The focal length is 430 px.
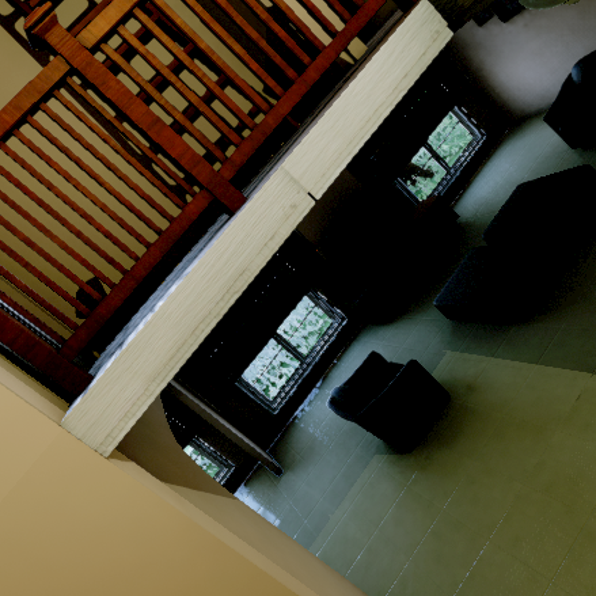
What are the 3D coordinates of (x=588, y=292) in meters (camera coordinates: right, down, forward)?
(2.66, -0.05, 4.40)

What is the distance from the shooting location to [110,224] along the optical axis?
3.33m

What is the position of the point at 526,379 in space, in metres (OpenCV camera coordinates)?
(2.02, 0.74, 4.20)

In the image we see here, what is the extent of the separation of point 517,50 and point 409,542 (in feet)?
24.3

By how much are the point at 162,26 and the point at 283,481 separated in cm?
534

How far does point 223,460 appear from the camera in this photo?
6.56m

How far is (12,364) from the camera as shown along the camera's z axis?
1.59 metres

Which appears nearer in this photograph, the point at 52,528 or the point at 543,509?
the point at 52,528

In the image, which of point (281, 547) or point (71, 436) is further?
point (281, 547)

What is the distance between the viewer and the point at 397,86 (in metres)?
1.89

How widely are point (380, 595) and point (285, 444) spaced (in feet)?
9.84

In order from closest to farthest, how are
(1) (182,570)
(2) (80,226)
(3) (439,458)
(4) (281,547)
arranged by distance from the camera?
(1) (182,570)
(4) (281,547)
(2) (80,226)
(3) (439,458)

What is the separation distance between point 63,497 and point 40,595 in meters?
0.33

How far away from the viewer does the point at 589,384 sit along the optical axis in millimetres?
3720

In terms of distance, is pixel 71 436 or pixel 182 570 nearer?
pixel 71 436

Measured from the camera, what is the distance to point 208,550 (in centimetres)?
157

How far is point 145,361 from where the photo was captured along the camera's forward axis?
1.50m

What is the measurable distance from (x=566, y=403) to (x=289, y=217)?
10.4 feet

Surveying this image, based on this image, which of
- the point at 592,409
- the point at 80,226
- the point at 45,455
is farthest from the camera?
the point at 592,409

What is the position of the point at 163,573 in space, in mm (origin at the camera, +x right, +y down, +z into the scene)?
(-493, 997, 1510)

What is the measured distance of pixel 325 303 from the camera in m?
7.18

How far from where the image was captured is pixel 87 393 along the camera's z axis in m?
1.43

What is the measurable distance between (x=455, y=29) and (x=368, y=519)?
4.09 meters
